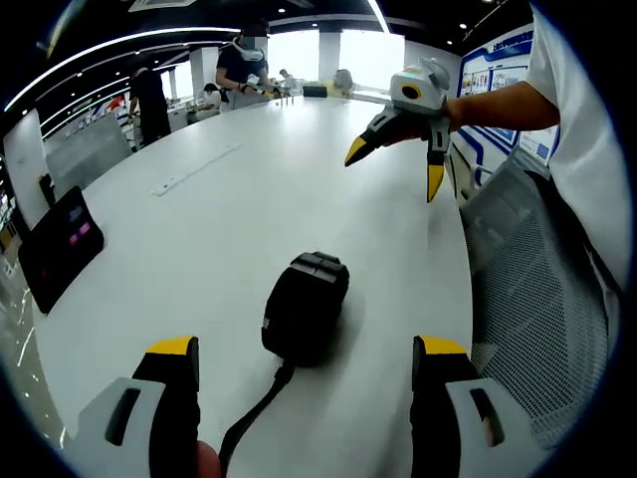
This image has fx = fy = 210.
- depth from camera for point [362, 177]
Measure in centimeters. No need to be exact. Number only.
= 42
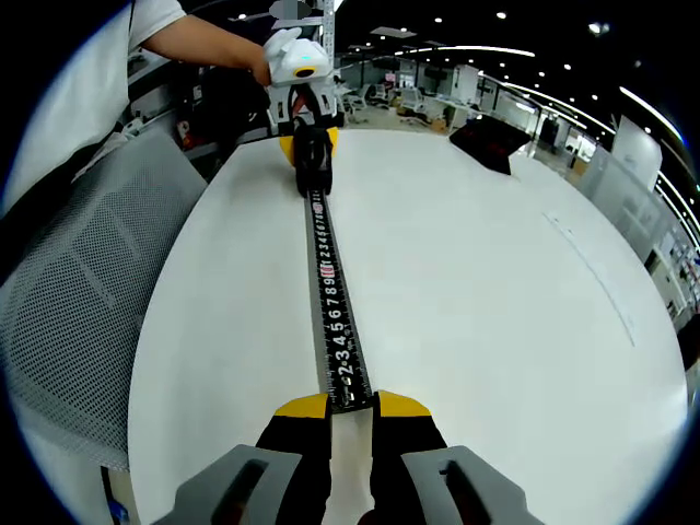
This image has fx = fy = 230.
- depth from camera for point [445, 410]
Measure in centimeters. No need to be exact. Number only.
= 12
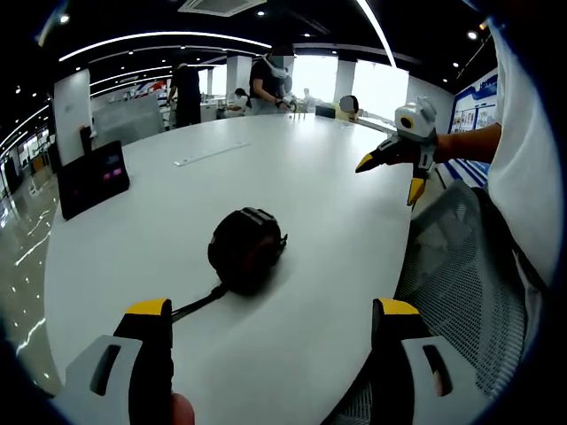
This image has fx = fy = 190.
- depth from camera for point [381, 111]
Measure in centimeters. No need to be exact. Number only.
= 419
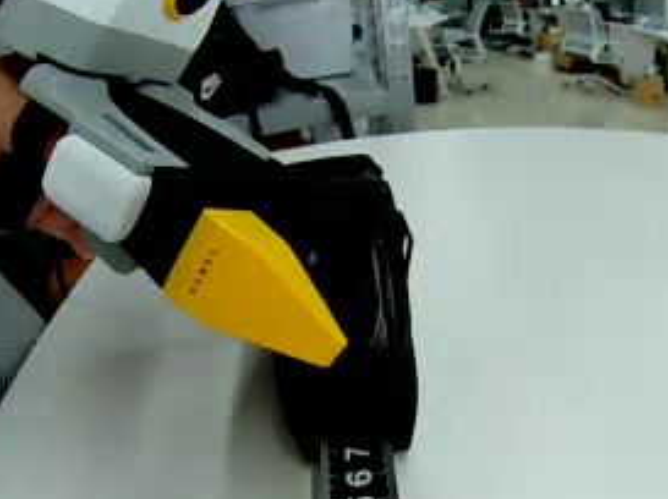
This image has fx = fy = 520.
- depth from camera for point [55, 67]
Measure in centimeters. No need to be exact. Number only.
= 15
